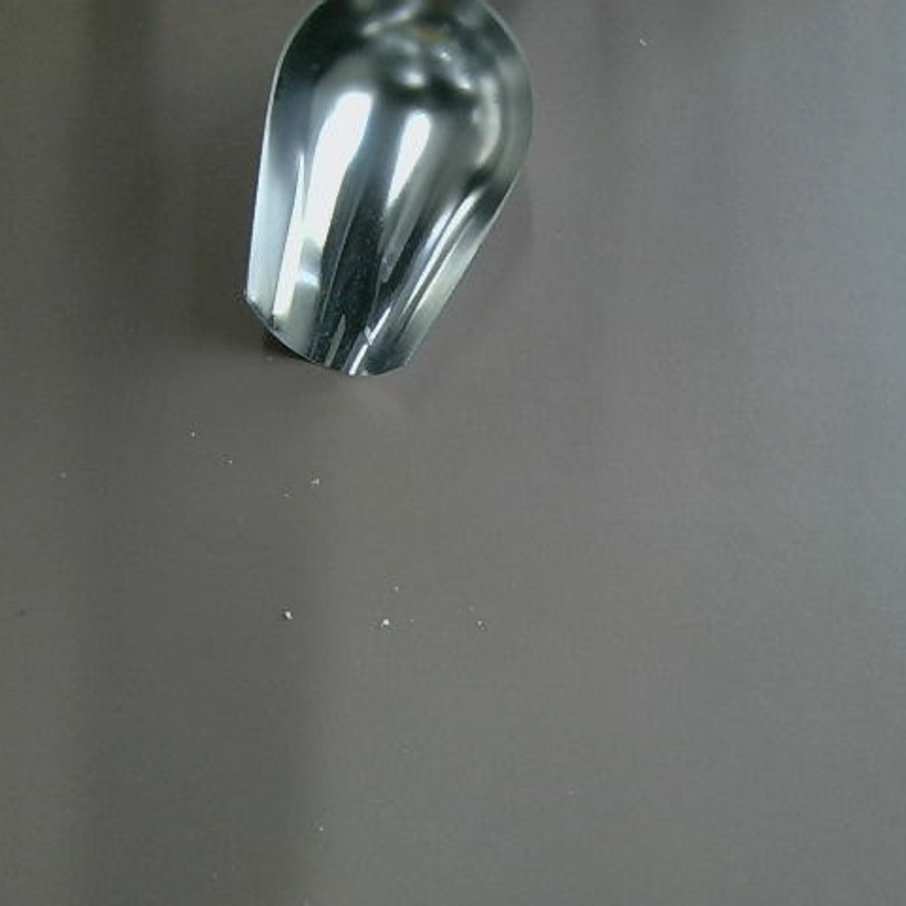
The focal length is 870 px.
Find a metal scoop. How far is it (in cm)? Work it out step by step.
Pixel: (401, 104)
Endpoints: (260, 167), (502, 198)
Span in pixels = √((502 - 260)² + (198 - 167)²) = 244 px
Actual span ≈ 9.1 cm
Depth = focal length · actual span / span in pixels = 870 · 9.1 / 244 = 32.4 cm
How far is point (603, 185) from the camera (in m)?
0.363
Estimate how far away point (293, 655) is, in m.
0.354
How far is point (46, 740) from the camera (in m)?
0.349
